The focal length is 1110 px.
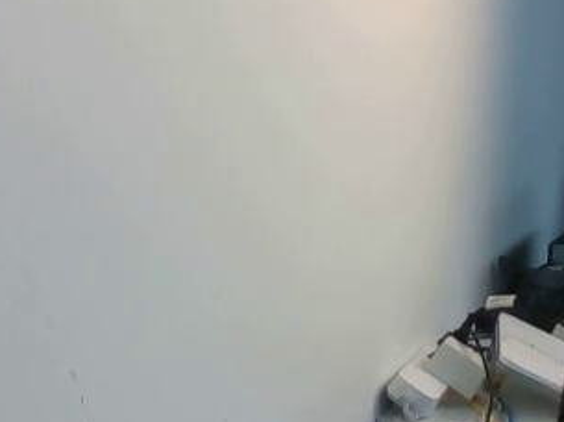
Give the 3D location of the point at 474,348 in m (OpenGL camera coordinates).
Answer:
(0.236, -0.169, -1.354)

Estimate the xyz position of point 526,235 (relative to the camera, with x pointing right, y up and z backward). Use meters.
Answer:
(0.393, -0.040, -1.790)

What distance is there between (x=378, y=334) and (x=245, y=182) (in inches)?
15.40

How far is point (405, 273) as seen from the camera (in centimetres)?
128.3

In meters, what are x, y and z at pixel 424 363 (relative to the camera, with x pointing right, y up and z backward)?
(0.175, -0.187, -1.354)

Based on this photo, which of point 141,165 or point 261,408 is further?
point 261,408

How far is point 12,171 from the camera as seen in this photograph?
24.88 inches

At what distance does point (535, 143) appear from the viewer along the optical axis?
1784 mm

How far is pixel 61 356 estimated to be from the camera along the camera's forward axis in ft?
2.259

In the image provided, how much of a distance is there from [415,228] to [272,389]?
0.375m

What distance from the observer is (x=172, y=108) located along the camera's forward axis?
30.76 inches

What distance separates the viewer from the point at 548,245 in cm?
199.4

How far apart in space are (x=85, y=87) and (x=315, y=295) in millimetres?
418

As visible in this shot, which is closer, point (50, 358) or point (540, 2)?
point (50, 358)

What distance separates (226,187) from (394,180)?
0.383 meters

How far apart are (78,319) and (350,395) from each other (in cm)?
51.7

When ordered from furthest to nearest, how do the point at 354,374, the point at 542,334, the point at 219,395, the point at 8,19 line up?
the point at 542,334, the point at 354,374, the point at 219,395, the point at 8,19

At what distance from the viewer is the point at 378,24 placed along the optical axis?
3.674 ft

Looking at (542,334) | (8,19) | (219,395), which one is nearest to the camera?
(8,19)

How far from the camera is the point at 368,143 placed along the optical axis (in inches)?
44.58

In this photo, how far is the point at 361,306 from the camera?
1.165m

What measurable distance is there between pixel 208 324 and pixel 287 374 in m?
0.176

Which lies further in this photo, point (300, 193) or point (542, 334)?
point (542, 334)
